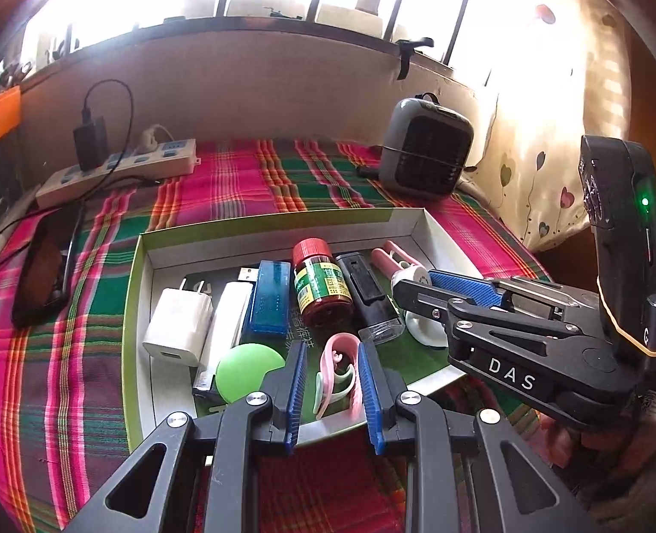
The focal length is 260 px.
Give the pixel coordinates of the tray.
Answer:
(138,289)

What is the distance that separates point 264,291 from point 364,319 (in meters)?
0.063

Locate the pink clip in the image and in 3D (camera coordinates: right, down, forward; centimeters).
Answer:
(337, 375), at (0.5, 5.6, 12.8)

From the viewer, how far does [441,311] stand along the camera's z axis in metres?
0.127

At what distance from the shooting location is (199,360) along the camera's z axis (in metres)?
0.122

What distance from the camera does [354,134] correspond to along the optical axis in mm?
443

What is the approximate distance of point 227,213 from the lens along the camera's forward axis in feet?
0.757

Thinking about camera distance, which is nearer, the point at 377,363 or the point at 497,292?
the point at 377,363

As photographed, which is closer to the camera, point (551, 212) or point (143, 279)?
point (143, 279)

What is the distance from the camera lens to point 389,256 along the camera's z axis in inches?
7.96

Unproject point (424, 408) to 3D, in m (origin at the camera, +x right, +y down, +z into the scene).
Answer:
(0.030, 0.044, 0.070)

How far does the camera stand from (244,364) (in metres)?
0.107

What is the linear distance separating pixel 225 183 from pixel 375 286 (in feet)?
0.700

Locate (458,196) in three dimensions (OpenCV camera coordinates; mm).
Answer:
(223, -122, 401)

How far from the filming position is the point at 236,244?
0.610ft

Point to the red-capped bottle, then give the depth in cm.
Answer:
(320, 285), 15.2 cm

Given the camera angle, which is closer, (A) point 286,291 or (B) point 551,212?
(A) point 286,291

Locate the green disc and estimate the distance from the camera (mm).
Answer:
(247, 373), 104 mm

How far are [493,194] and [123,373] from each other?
0.671m

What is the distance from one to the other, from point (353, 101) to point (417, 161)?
0.197m

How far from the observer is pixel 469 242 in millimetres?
294
